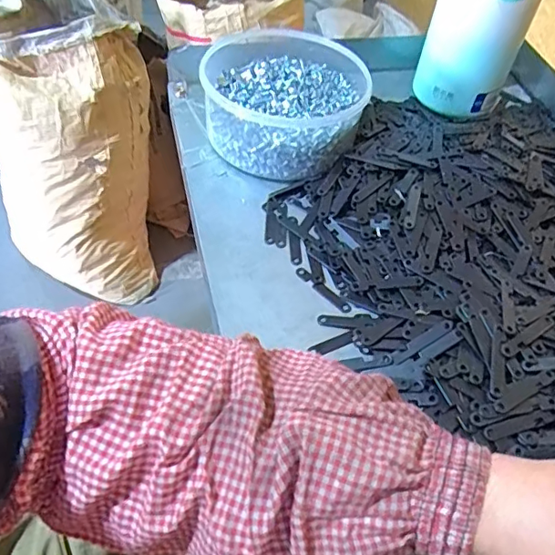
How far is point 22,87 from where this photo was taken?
41.31 inches

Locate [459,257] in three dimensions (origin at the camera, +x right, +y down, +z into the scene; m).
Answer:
(0.141, -0.016, 0.416)

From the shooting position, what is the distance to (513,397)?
333 millimetres

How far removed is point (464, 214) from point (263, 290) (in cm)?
18.1

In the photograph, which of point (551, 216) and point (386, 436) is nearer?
point (386, 436)

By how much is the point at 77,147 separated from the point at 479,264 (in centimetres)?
95.1

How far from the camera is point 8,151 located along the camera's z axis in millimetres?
1213

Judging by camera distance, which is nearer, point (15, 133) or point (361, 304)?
point (361, 304)

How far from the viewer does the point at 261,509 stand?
0.241 metres

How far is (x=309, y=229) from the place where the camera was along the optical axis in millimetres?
446

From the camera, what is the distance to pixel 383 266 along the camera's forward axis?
1.351 ft

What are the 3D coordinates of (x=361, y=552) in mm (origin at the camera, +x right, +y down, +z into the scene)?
(37, 121, 242)

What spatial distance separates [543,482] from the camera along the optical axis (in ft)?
0.768

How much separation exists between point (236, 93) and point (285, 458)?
353 mm

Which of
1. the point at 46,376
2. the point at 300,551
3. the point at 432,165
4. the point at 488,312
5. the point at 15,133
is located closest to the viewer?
the point at 300,551

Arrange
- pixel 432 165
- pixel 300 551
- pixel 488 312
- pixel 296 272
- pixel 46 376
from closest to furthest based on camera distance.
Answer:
1. pixel 300 551
2. pixel 46 376
3. pixel 488 312
4. pixel 296 272
5. pixel 432 165

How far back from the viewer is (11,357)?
0.841 feet

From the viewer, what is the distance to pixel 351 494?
9.22 inches

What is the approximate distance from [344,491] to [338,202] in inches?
10.63

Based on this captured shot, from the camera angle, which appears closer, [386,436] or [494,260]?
[386,436]

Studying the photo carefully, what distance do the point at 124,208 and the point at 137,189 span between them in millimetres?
55

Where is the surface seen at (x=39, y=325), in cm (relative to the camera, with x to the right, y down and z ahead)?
(-12.5, 2.5, 28.8)

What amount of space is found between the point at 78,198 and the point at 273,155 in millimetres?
856
